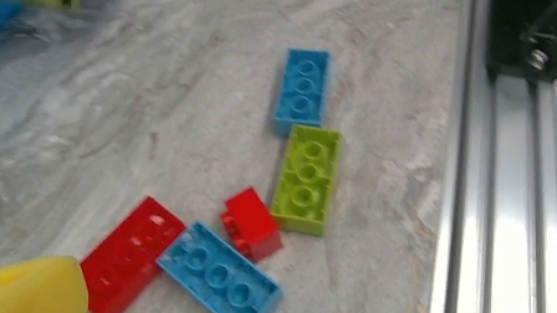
* **the green brick located at (x=305, y=188) distance (gripper tips) (centimetres):** 20.1
* **sideways alignment to the red lego located at (x=119, y=267) (centimetres):** left: 11.1
* **the blue brick located at (x=200, y=261) L-R distance from jaws (centimetres):** left: 6.8
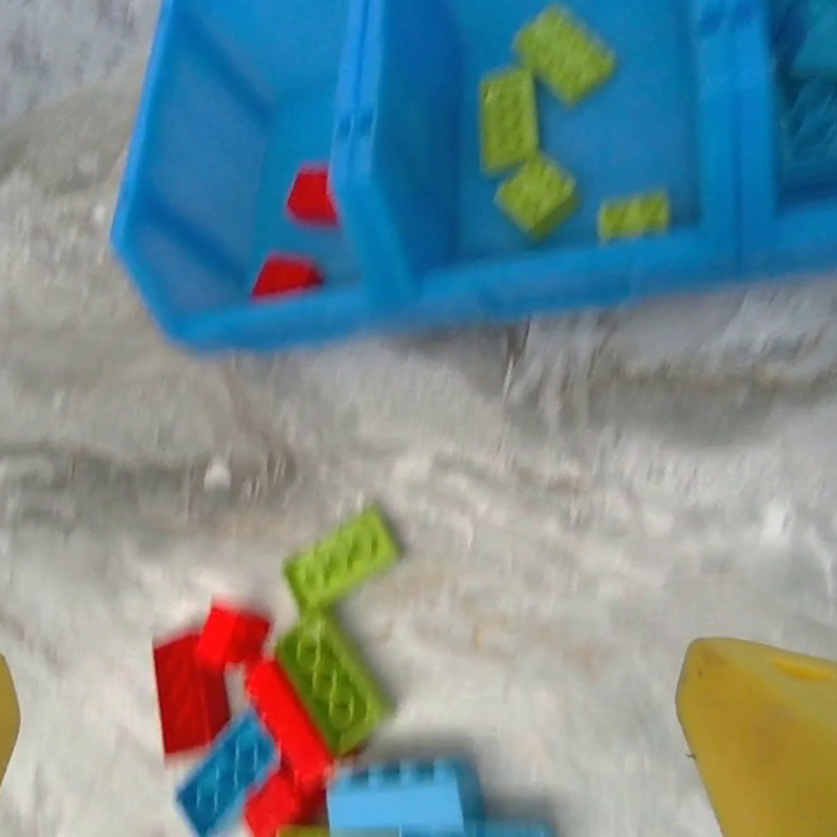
* **the lime green brick located at (x=358, y=550) distance (gripper tips) (centimetres):** 27.3
* **sideways alignment to the light blue brick located at (x=241, y=759) (centimetres):** left: 5.0
* **the lime green lego located at (x=567, y=56) L-R distance from jaws (centimetres):** right: 13.3
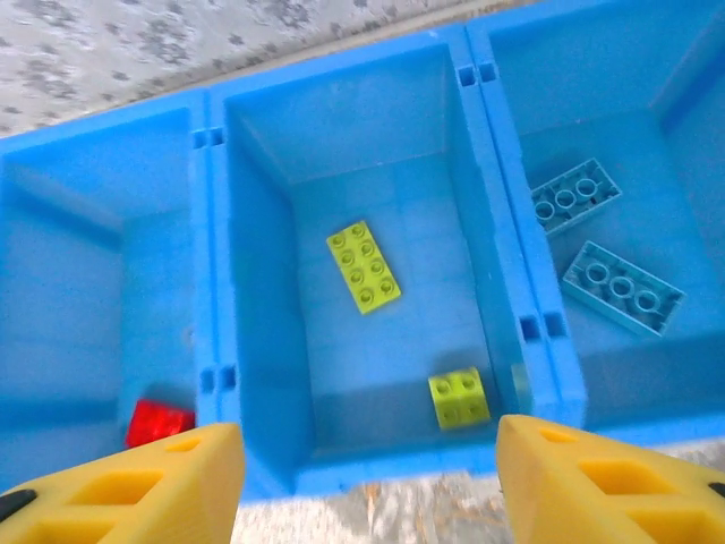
* **the lime green lego located at (x=374, y=288) distance (gripper tips) (centimetres):** 22.2
* **sideways alignment to the blue bin located at (x=374, y=135) (centimetres):** right: 0.7
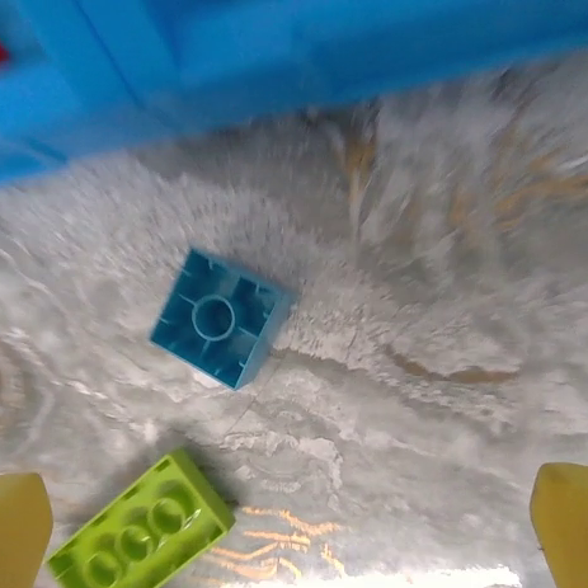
* **the lime green brick located at (x=169, y=517) distance (gripper tips) (centimetres):** 8.9
* **sideways alignment to the blue bin located at (x=100, y=76) (centimetres):** left: 4.3
